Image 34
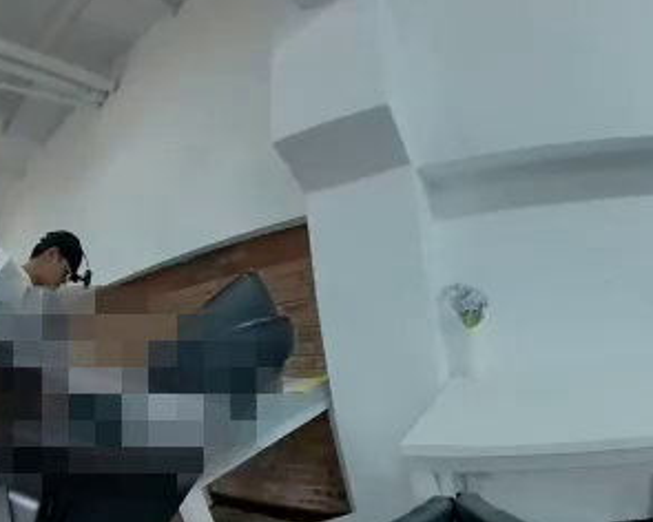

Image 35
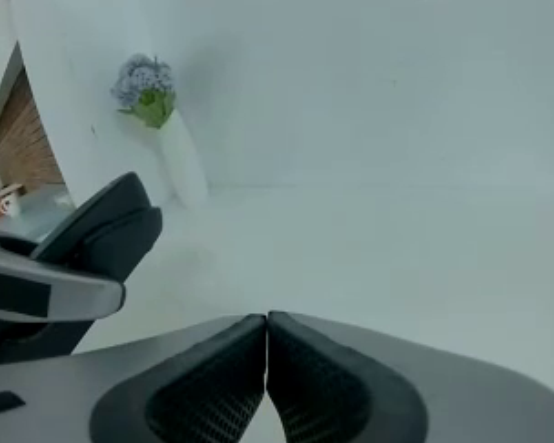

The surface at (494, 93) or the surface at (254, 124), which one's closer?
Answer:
surface at (494, 93)
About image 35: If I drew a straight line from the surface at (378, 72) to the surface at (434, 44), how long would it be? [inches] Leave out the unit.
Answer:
3.4
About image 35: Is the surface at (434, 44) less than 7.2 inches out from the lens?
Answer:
Nope.
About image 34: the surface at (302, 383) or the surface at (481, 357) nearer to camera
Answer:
surface at (481, 357)
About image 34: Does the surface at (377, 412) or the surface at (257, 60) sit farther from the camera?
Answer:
surface at (257, 60)
